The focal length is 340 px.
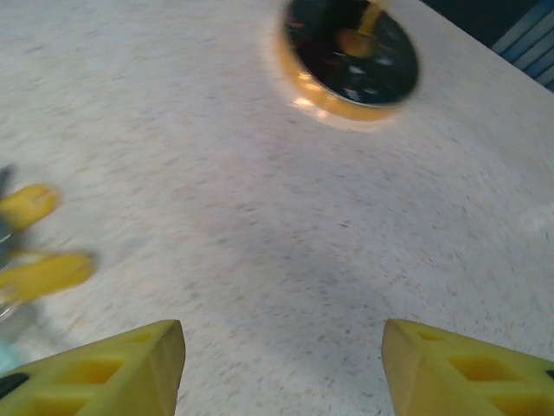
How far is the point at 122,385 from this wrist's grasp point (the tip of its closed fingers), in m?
0.044

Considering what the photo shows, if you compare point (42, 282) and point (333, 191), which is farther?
point (333, 191)

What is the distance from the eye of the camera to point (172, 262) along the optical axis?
9.06 inches

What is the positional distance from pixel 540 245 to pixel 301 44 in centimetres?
30.9

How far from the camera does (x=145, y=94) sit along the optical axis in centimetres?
27.0

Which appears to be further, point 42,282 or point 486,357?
point 42,282

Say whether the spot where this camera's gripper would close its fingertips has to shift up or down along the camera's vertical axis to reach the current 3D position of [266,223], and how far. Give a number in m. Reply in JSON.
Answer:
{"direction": "up", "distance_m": 0.026}

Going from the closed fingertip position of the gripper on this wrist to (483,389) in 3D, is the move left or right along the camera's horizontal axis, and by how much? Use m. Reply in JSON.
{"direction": "right", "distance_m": 0.034}

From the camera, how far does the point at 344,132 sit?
0.316 meters

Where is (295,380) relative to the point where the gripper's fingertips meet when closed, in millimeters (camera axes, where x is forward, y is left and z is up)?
(133, -10, -79)

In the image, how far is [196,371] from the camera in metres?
0.211

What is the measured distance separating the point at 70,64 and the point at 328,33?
0.229 m

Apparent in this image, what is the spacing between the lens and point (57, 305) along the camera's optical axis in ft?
0.662

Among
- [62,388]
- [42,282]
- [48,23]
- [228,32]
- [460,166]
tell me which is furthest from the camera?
[460,166]

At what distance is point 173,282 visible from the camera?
226mm

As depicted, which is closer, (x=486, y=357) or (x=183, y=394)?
(x=486, y=357)

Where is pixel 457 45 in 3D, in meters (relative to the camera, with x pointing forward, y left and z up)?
(0.422, -0.225, 0.208)

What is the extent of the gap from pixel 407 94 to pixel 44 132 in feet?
1.018

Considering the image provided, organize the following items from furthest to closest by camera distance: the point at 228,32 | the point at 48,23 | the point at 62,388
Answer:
the point at 228,32, the point at 48,23, the point at 62,388

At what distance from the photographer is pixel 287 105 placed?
308 millimetres

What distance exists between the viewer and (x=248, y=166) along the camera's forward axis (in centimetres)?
27.3

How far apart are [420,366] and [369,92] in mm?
290

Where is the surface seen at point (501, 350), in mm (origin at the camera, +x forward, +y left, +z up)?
(70, -47, -29)

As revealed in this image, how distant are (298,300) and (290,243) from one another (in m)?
0.043

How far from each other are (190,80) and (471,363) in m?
0.284

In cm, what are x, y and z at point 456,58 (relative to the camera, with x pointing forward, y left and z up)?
(41.1, -21.8, 18.7)

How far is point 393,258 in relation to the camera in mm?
282
